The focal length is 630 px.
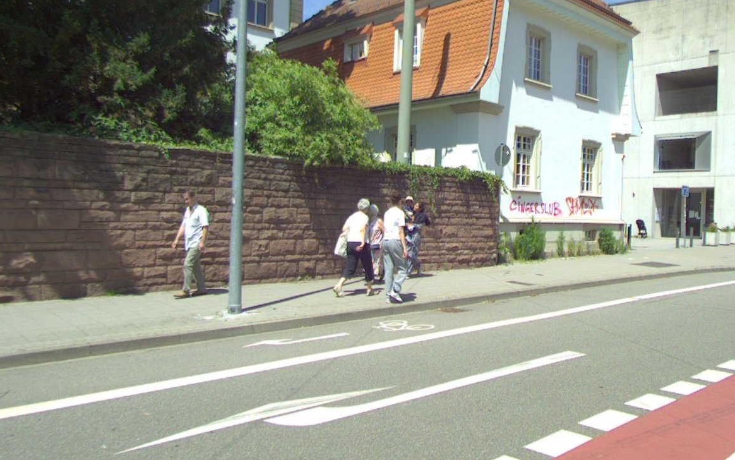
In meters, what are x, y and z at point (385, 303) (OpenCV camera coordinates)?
(0.30, 1.13, 10.03)

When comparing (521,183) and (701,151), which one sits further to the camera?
(701,151)

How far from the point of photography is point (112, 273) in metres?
10.1

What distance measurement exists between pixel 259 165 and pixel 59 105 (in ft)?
11.9

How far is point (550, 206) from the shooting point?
64.9 feet

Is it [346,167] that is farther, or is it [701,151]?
[701,151]

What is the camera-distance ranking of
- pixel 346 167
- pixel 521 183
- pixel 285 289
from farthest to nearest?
1. pixel 521 183
2. pixel 346 167
3. pixel 285 289

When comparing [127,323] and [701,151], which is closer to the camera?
[127,323]

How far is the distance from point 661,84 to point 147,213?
34442 millimetres

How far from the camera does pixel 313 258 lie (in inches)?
500

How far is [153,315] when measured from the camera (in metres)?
8.58

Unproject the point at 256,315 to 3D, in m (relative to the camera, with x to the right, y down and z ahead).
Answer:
(-1.52, 1.14, 8.82)

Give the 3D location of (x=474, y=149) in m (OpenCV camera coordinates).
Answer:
(3.01, -2.16, 17.32)

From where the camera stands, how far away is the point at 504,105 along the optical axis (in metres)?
17.9

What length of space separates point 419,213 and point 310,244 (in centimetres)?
249

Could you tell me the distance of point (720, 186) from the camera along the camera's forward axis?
3343cm

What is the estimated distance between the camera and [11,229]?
919 centimetres

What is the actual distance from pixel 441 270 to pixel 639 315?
5.68m

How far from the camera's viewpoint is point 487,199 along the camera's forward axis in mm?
16261

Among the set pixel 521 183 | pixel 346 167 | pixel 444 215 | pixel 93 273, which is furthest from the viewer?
pixel 521 183

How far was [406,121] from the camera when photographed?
51.7ft

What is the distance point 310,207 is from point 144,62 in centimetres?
404

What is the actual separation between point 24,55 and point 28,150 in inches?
147
